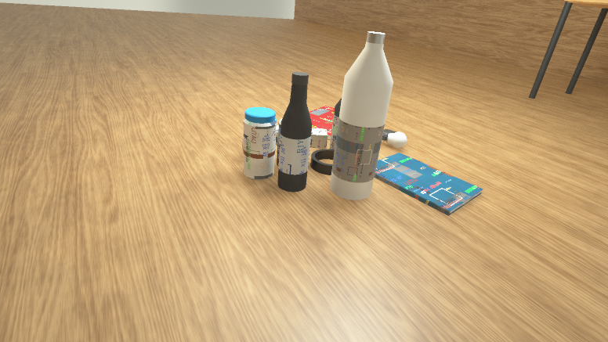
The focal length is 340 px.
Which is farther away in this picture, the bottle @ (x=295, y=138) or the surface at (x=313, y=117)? The surface at (x=313, y=117).
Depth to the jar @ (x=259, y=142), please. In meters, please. About 0.673 m.
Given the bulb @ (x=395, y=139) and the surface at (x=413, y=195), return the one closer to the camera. The surface at (x=413, y=195).
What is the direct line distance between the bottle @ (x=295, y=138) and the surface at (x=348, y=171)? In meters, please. About 0.121 m.
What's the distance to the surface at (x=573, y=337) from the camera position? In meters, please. About 0.431 m.
